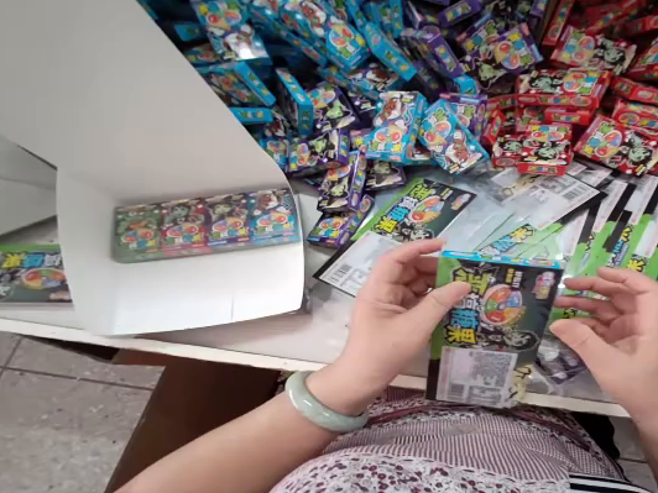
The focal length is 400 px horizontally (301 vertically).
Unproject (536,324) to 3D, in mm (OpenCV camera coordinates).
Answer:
(144, 71, 252)

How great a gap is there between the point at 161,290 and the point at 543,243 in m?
0.392

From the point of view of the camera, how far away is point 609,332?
9.70 inches

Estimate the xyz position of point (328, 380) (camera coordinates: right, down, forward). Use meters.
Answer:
(-0.003, 0.119, 0.268)

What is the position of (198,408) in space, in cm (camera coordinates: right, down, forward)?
(-19.0, 31.8, 63.1)

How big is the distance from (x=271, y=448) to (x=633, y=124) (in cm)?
49.1

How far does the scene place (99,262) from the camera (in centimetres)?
48.8

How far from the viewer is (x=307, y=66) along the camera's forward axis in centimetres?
51.0

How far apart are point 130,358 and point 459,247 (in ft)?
1.983

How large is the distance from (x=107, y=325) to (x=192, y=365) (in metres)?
0.244

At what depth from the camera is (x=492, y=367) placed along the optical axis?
28.2cm

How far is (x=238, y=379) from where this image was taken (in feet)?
2.073

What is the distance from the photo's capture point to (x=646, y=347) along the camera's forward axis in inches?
7.61

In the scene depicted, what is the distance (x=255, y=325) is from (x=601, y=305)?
33.1 cm

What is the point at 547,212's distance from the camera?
35.6cm

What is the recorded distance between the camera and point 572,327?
8.29 inches

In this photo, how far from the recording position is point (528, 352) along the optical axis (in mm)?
264
